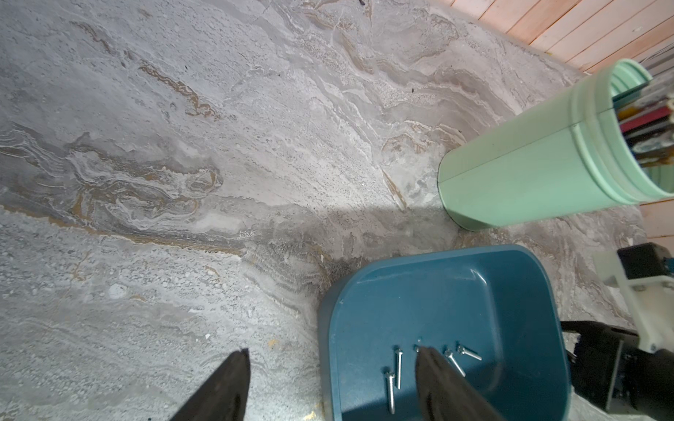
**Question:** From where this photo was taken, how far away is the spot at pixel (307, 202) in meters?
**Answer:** 0.237m from the camera.

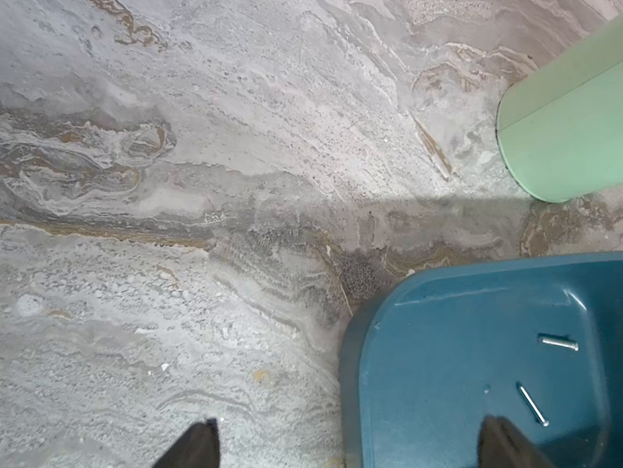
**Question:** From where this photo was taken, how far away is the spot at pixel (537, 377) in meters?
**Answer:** 0.259m from the camera.

